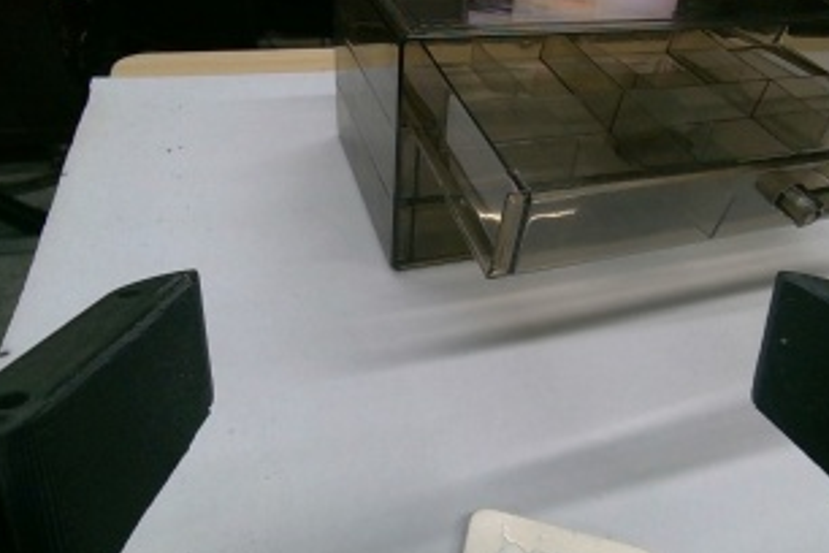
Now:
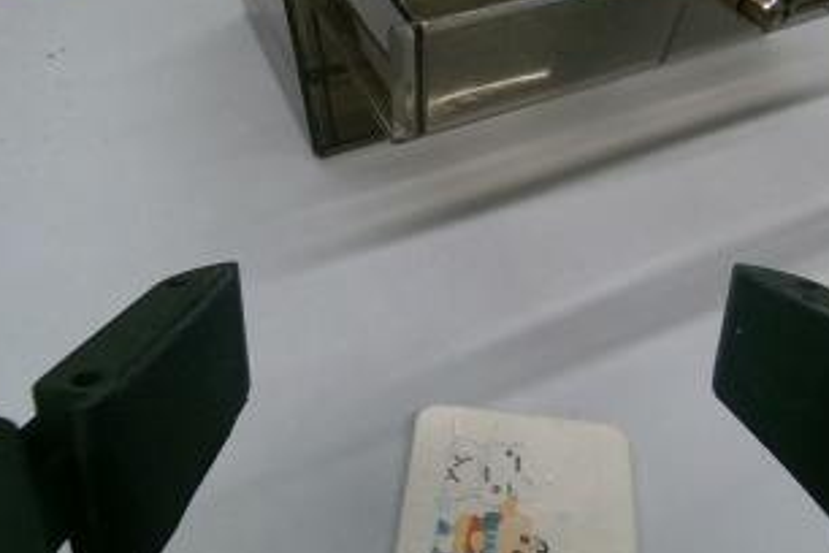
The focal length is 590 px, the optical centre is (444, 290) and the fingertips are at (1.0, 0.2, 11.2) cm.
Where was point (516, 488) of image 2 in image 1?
out of view
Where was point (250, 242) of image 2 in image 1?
[328, 338]
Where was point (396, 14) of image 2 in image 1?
[509, 182]
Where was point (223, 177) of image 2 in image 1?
[308, 276]
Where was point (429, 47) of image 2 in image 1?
[532, 212]
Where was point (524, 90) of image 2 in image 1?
[598, 249]
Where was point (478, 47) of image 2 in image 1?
[568, 214]
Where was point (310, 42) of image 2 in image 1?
[409, 176]
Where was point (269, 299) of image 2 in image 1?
[341, 391]
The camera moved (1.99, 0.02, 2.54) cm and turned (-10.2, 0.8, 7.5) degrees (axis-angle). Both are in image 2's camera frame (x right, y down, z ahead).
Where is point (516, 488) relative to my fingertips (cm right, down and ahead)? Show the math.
Same point in image 1: out of view, so can't triangulate
Depth ≈ 15.7 cm
Right of the camera = (x − centre x) × depth ÷ focal length = (516 − 444) × 15.7 ÷ 590 = 1.9 cm
Down from the camera = (y − centre y) × depth ÷ focal length = (488 − 290) × 15.7 ÷ 590 = 5.3 cm
From the fingertips = (right, down, depth) − fingertips = (1.9, 5.3, 15.7) − (1.0, 0.2, 11.2) = (0.9, 5.1, 4.5) cm
Would closing now pinch that exact spot? no
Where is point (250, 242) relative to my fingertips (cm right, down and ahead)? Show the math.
Same point in image 1: (328, 338)
Lens distortion: small
Without the rotation = (328, 338) rotated by (10.2, -0.8, -7.5) degrees = (320, 248)
Disparity in x = 320 − 250 = 70 px
Pixels from centre = 320 − 444 = -124 px
Depth = (focal length × move right − pixels from centre × move ahead) ÷ disparity = (590 × 1.99 − (-124) × 2.54) ÷ 70 = (1174.1 − (-314.96)) ÷ 70 = 1489.06 ÷ 70 = 21.3 cm
Right of the camera = (x − centre x) × depth ÷ focal length = (250 − 444) × 21.3 ÷ 590 = -7.0 cm
Down from the camera = (y − centre y) × depth ÷ focal length = (242 − 290) × 21.3 ÷ 590 = -1.7 cm
From the fingertips = (right, down, depth) − fingertips = (-7.0, -1.7, 21.3) − (1.0, 0.2, 11.2) = (-8.0, -1.9, 10.1) cm
Would closing now pinch that exact spot? no
